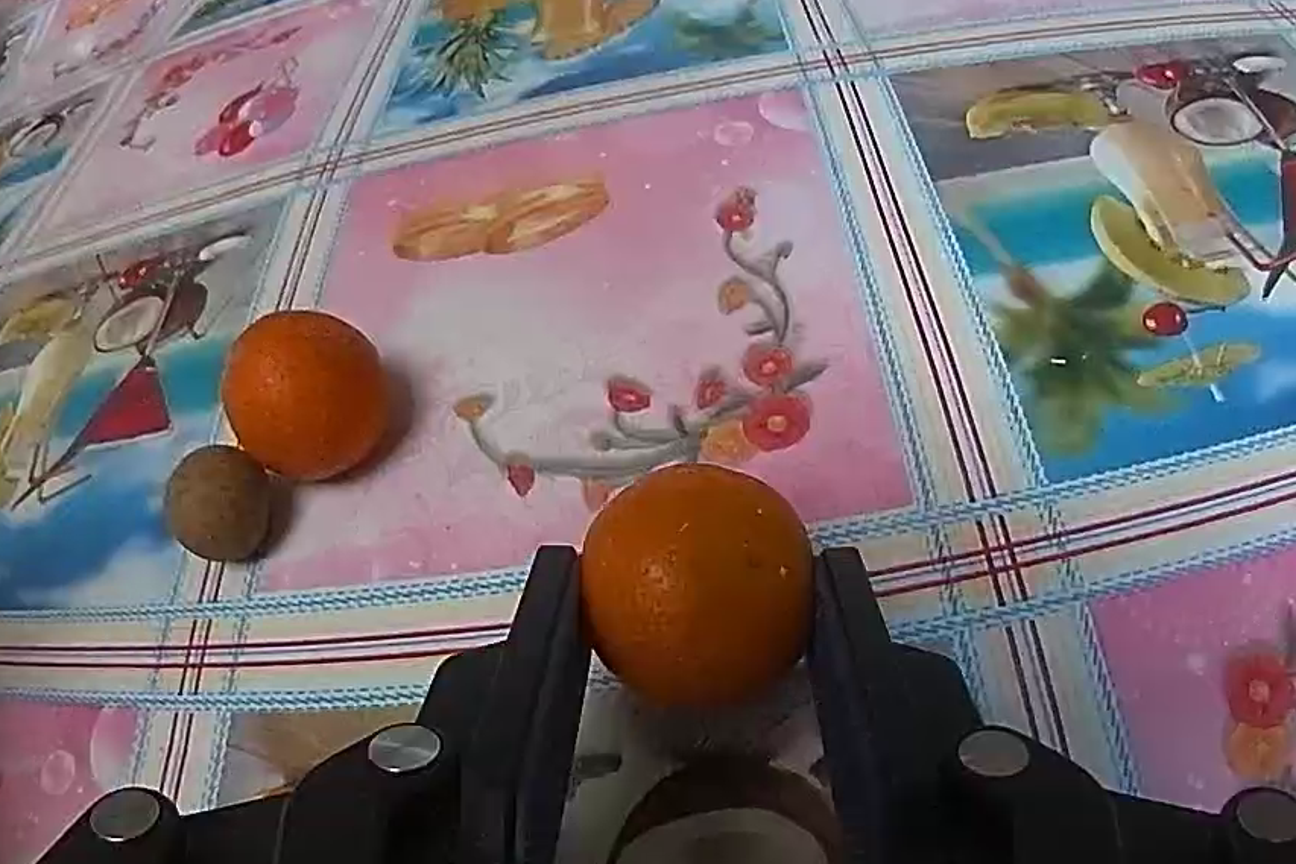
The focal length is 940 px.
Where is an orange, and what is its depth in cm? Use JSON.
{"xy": [698, 564], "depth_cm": 10.7}
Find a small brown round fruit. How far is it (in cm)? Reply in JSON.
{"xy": [218, 501], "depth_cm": 15.4}
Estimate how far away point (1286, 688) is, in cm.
11.1
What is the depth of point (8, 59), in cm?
45.1
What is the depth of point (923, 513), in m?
0.15
